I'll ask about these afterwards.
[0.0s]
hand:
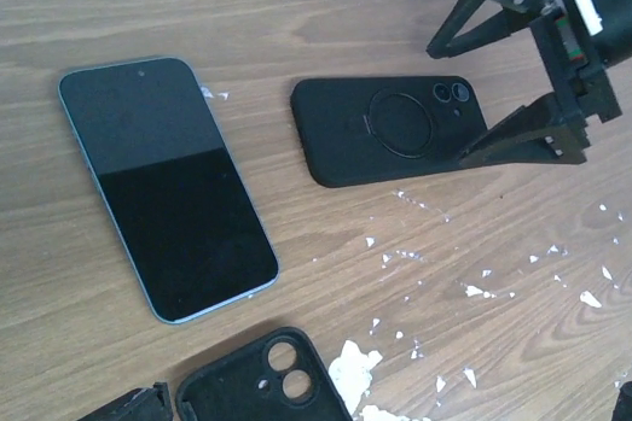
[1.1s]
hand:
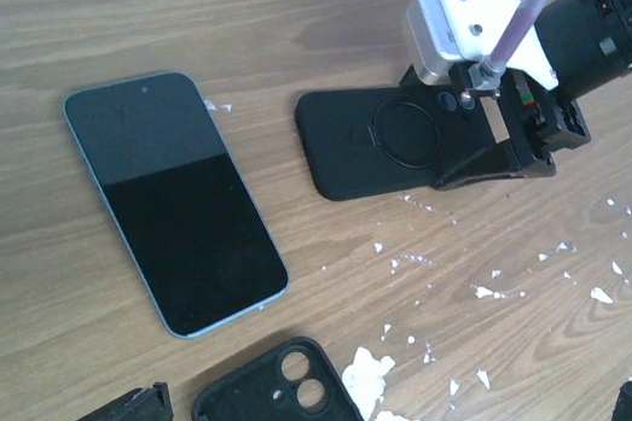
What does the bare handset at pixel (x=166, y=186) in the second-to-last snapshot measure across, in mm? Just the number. 71
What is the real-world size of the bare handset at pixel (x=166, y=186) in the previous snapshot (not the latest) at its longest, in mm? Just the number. 146
